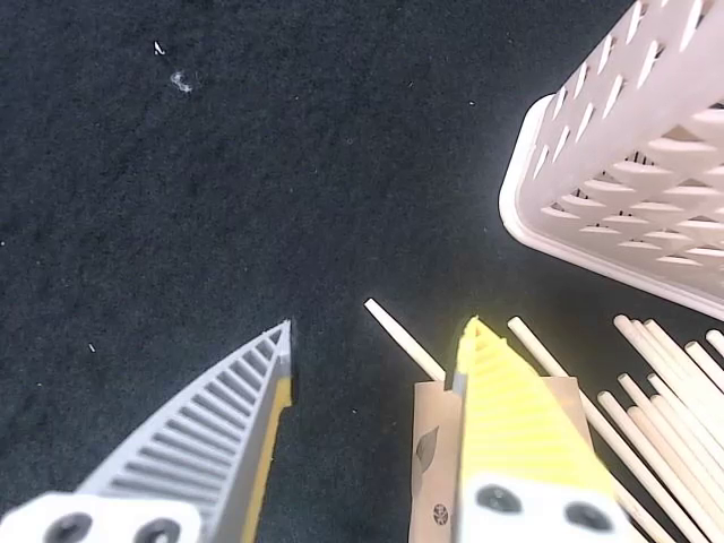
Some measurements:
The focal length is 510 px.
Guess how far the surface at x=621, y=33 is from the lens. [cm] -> 16.6 cm
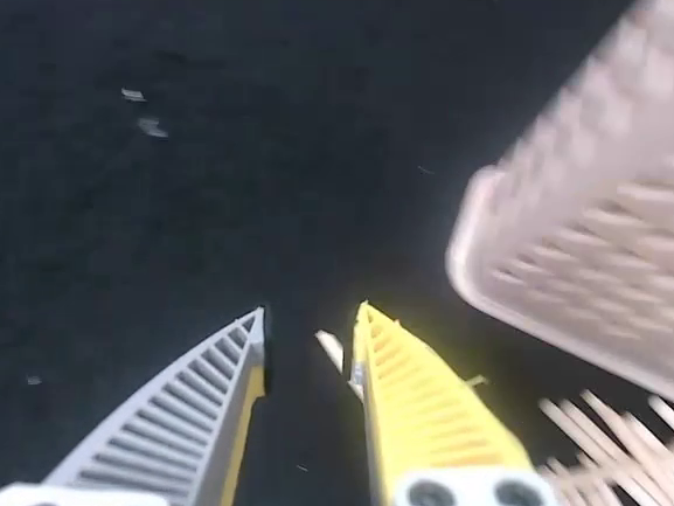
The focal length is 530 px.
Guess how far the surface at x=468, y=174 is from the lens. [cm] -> 25.9 cm
